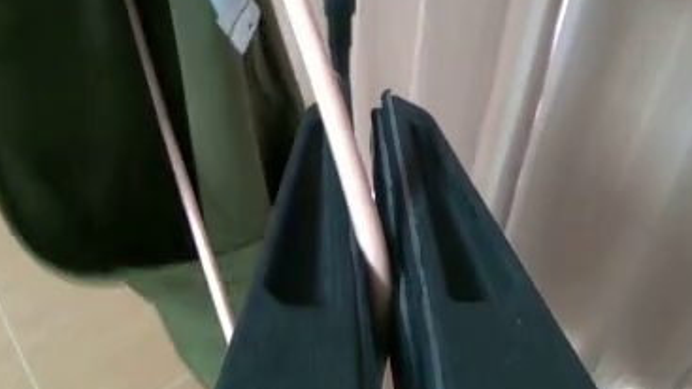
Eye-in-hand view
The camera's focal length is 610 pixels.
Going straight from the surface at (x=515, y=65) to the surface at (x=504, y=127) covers 11.7 cm.
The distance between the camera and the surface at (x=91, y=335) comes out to 121.2 cm.
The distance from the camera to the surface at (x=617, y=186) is 83.7 cm.
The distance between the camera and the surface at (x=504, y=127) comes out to 91.6 cm.
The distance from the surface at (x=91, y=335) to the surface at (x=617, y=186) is 98.8 cm.
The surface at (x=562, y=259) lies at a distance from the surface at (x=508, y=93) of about 30.5 cm.
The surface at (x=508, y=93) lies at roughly 87.3 cm from the camera.
